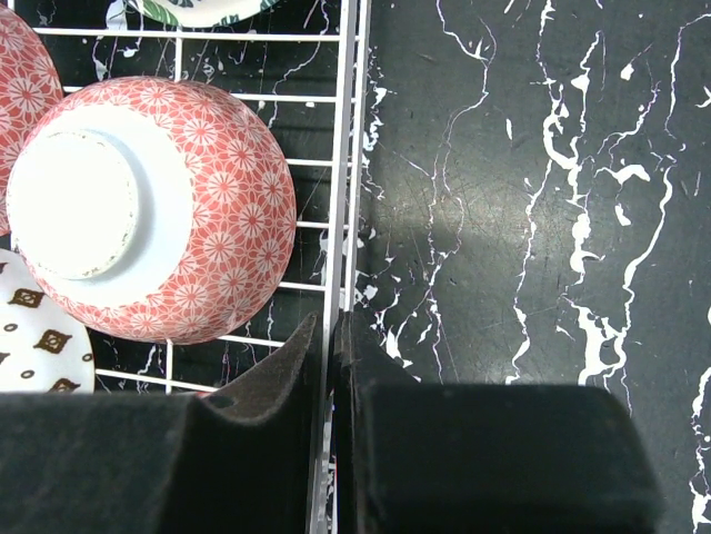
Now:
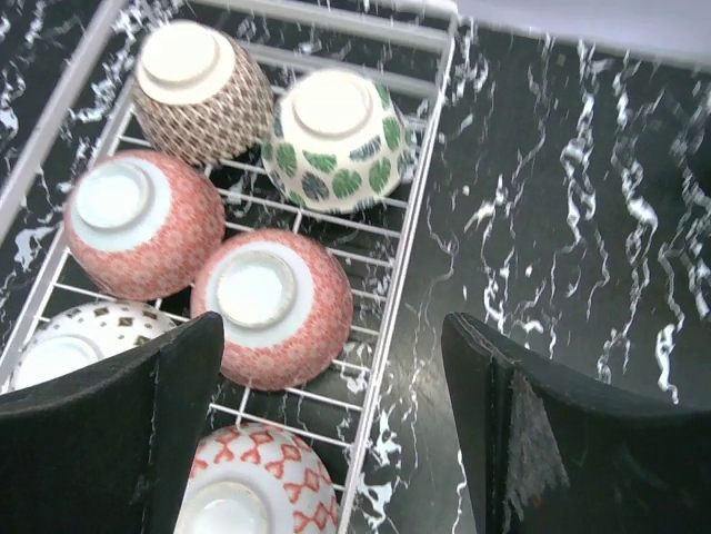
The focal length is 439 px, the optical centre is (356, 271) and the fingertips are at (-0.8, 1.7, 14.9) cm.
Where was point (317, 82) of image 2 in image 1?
out of view
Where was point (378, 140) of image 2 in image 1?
out of view
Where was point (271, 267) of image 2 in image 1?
[90, 156]
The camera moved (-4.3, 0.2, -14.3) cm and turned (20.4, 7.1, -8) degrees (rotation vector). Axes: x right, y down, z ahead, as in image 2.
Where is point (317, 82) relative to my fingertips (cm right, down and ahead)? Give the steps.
Same point in image 1: out of view, so can't triangulate
Depth by eye ≈ 31.5 cm
Right of the camera = (x - centre x) × depth / focal length = (317 - 356) × 31.5 / 439 = -2.8 cm
Down from the camera = (y - centre y) × depth / focal length = (82 - 271) × 31.5 / 439 = -13.6 cm
From the fingertips = (right, down, depth) - fingertips = (-2.8, -13.6, 31.5) - (-0.8, 1.7, 14.9) = (-2.0, -15.3, 16.6) cm
Between the fingers? no
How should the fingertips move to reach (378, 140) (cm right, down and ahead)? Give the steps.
Same point in image 1: out of view, so can't triangulate
Depth by eye ≈ 31.4 cm
Right of the camera = (x - centre x) × depth / focal length = (378 - 356) × 31.4 / 439 = 1.6 cm
Down from the camera = (y - centre y) × depth / focal length = (140 - 271) × 31.4 / 439 = -9.4 cm
From the fingertips = (right, down, depth) - fingertips = (1.6, -9.4, 31.4) - (-0.8, 1.7, 14.9) = (2.4, -11.1, 16.5) cm
Between the fingers? no
